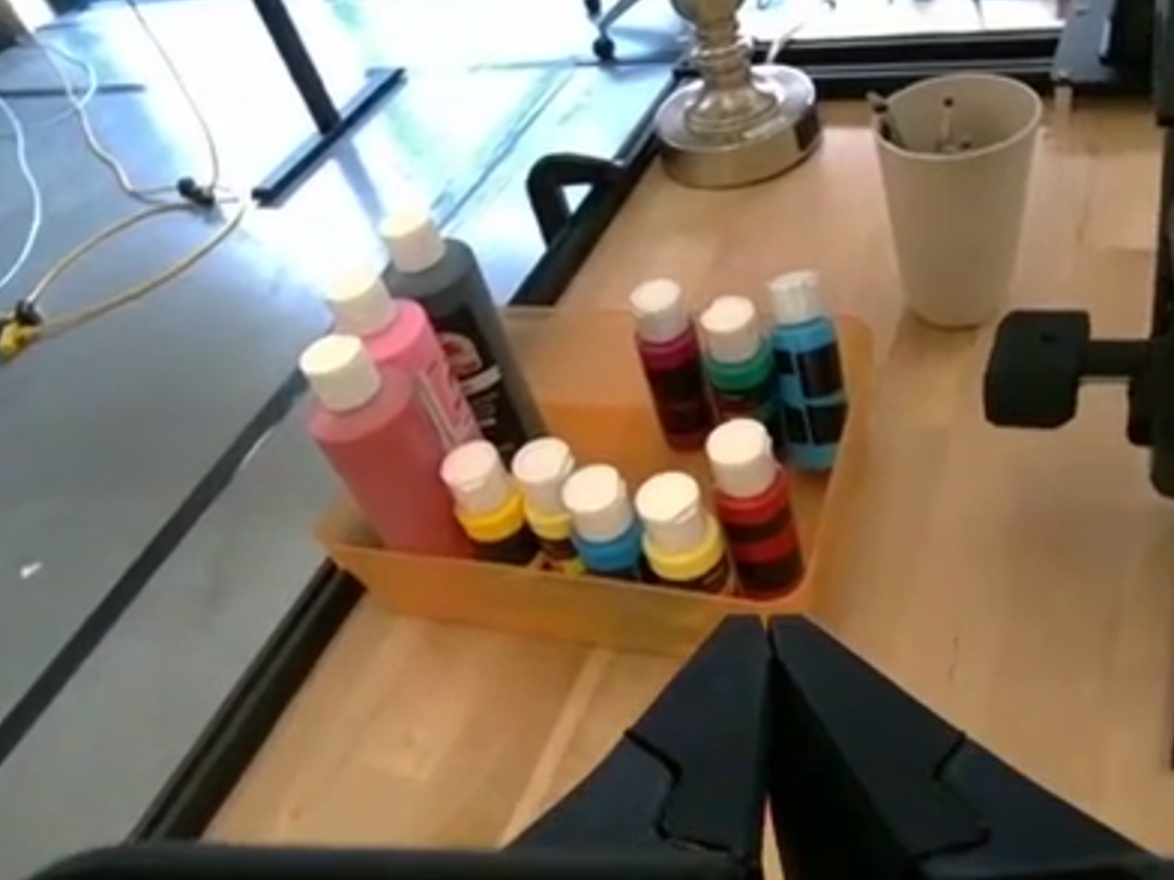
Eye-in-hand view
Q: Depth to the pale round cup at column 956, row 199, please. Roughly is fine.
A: 50 centimeters
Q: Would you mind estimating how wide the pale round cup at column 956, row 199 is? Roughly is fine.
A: 7 centimeters
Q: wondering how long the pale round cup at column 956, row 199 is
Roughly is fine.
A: 14 centimeters
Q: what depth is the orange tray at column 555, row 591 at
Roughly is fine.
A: 44 centimeters
